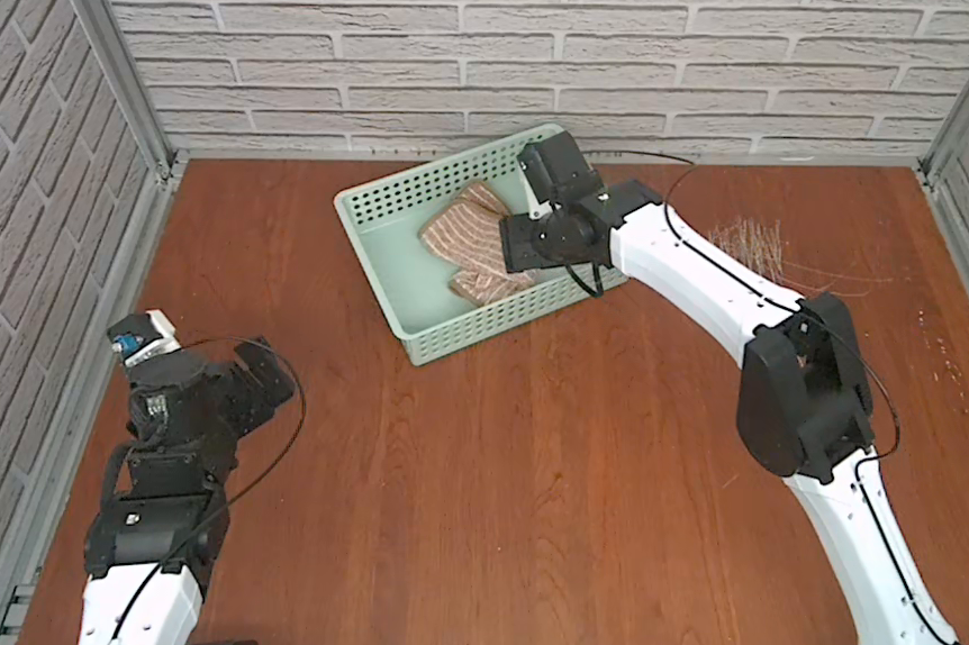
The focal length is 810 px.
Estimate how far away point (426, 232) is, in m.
1.106
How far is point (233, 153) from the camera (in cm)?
126.5
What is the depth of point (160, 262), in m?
1.124
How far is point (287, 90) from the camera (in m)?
1.177
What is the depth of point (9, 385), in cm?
90.5
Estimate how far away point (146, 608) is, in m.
0.514
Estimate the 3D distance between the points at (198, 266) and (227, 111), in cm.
25.0
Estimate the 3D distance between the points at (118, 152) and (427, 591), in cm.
74.9
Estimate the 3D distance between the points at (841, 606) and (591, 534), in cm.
26.3
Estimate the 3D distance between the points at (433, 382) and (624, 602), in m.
0.331
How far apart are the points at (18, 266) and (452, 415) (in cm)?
51.9
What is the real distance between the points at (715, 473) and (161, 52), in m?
0.908
